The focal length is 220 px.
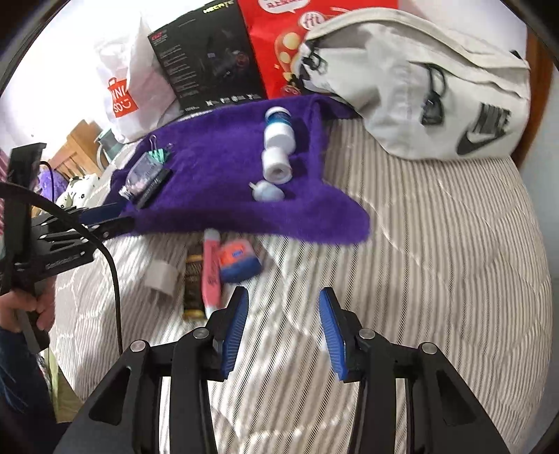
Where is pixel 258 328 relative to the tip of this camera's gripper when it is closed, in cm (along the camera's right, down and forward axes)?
(-2.2, 3.8, 3.5)

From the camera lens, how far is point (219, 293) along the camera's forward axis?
0.180 meters

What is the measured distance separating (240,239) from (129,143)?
521 millimetres

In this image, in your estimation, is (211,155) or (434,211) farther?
(211,155)

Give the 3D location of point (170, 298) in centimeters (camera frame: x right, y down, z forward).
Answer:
(-11.6, 6.2, 19.2)

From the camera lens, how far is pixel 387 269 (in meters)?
0.167

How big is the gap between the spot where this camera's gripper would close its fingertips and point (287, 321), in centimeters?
4.6

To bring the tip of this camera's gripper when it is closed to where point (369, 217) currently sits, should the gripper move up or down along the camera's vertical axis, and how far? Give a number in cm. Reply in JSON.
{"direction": "up", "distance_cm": 5.5}

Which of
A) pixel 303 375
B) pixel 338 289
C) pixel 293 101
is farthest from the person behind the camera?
pixel 293 101

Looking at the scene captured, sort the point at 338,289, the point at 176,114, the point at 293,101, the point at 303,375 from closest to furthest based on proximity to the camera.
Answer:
the point at 303,375
the point at 338,289
the point at 293,101
the point at 176,114

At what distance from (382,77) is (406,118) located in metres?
0.049

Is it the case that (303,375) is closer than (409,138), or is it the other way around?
(303,375)

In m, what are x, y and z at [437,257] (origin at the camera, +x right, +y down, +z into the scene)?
(0.141, 0.018, 0.161)

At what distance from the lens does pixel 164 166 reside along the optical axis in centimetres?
30.5

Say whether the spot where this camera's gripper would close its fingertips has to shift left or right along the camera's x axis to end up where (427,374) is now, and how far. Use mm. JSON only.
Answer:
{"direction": "right", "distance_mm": 47}

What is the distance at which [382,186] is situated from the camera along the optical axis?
20.9 centimetres

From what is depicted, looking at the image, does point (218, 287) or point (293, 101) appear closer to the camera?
point (218, 287)

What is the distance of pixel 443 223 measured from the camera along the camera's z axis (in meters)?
0.174

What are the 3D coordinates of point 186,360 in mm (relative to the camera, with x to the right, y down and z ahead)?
(-34, 42, 60)

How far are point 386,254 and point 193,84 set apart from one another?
458mm

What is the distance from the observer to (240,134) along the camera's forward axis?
0.297m

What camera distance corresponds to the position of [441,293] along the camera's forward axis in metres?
0.146

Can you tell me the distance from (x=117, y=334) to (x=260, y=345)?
181 millimetres

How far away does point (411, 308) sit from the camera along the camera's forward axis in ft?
0.482

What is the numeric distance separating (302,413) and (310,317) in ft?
0.265

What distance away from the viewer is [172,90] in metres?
0.349

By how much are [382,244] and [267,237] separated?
10.6 cm
